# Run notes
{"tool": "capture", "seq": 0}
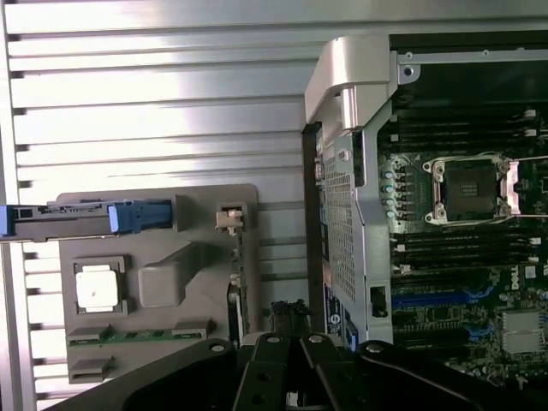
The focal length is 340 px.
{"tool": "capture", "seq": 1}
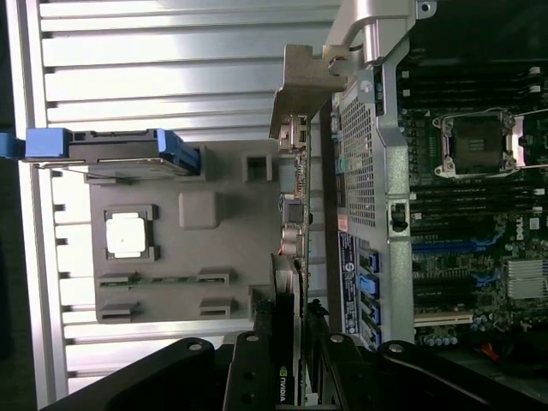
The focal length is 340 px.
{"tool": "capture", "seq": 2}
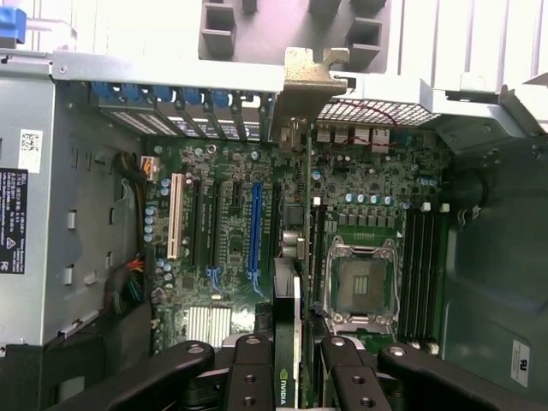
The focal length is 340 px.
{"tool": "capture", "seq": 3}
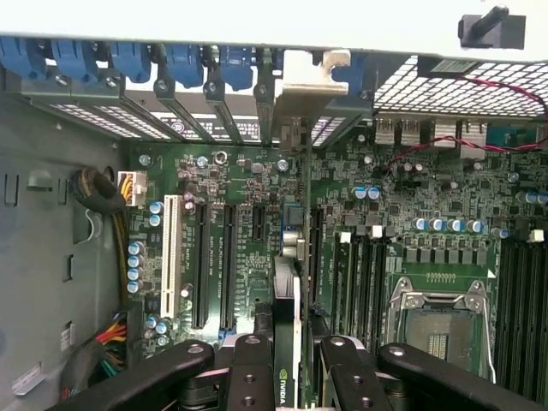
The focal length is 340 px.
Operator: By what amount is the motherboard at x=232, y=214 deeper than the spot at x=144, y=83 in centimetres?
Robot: 10.7
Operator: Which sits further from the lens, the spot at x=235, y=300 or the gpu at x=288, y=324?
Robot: spot at x=235, y=300
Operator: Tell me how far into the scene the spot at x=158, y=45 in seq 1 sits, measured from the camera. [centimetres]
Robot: 39.2
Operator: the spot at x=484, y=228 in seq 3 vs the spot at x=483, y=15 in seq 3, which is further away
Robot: spot at x=484, y=228 in seq 3
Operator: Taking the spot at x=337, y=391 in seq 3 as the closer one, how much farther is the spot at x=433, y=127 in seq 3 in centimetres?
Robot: 13.9
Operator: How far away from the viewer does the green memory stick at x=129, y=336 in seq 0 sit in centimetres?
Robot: 35.5
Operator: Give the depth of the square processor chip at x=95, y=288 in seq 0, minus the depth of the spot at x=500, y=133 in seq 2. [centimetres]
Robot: 11.9
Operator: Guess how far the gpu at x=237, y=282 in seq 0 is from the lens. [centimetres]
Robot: 29.5
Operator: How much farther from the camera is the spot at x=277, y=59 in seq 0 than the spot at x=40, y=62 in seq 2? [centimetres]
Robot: 17.4
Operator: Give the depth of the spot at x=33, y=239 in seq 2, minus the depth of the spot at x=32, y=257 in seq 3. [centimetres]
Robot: 4.7
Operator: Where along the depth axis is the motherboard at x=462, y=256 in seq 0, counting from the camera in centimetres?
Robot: 36.4
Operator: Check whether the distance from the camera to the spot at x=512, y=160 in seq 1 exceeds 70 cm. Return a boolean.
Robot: false
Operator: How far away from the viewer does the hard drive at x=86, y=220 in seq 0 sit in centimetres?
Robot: 21.8
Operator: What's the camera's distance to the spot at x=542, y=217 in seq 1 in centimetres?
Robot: 39.2
